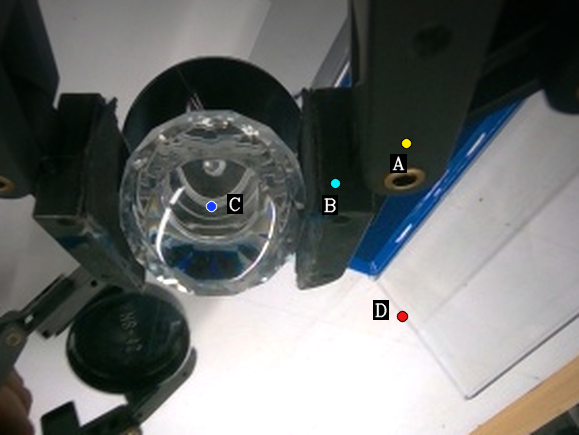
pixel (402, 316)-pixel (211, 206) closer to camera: Pixel (211, 206).
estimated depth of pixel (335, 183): 82 mm.
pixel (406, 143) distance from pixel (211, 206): 44 mm.
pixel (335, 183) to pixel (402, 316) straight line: 275 mm.
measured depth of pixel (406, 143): 72 mm.
